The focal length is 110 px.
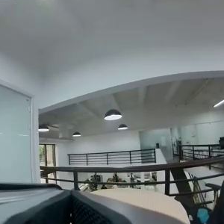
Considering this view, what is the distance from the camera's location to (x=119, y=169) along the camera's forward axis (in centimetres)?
154.7

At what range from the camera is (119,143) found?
323.34 inches

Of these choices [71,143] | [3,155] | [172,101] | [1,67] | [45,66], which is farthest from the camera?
[71,143]

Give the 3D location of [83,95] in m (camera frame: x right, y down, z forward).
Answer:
(-0.493, -0.308, 1.972)

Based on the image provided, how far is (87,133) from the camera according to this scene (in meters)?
8.07

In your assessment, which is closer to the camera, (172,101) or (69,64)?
(69,64)

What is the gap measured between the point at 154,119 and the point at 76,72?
22.352 ft

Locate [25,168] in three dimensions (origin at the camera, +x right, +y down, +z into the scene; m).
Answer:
(-1.478, 0.981, 1.404)

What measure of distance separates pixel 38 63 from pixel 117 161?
757.4cm

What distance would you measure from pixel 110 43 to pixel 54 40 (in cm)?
136.8

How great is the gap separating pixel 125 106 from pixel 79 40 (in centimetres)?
544.4

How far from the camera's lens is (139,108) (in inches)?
320.39

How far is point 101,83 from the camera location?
1.97 meters

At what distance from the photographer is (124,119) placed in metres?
8.07

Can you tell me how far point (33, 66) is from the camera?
7.050 ft

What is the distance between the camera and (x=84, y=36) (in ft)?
8.20

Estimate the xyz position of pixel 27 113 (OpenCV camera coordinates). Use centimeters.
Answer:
(-159.8, -4.1, 175.6)

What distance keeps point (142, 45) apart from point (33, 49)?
243.9 centimetres

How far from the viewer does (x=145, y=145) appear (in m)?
8.32

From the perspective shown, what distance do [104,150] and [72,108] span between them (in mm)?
4068

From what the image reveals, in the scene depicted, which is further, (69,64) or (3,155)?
(69,64)

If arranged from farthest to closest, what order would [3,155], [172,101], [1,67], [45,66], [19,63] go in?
[172,101], [45,66], [19,63], [1,67], [3,155]
